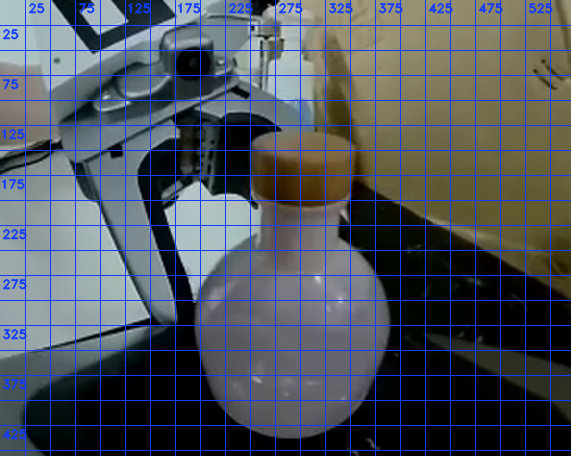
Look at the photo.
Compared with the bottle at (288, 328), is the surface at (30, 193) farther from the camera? Yes
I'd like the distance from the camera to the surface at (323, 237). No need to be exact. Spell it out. Sixty-nine millimetres
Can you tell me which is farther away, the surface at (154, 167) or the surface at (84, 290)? The surface at (84, 290)
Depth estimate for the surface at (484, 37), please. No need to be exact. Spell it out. One hundred thirty-three millimetres
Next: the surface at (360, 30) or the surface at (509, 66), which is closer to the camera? The surface at (509, 66)
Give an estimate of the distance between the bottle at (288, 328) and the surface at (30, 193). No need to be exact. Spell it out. Three hundred seventy-two millimetres
